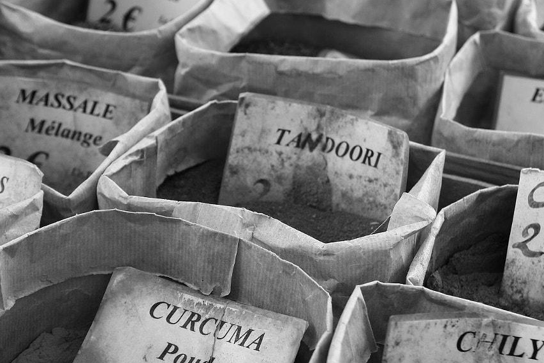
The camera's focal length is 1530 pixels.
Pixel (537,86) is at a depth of 93.5 centimeters.
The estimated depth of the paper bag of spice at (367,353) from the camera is 73.6 centimeters.
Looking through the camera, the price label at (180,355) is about 75.1 centimeters away.
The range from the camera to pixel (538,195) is 80.8 centimeters.
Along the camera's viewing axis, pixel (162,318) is 76.4 centimeters out.
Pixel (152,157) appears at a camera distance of 84.9 centimeters.
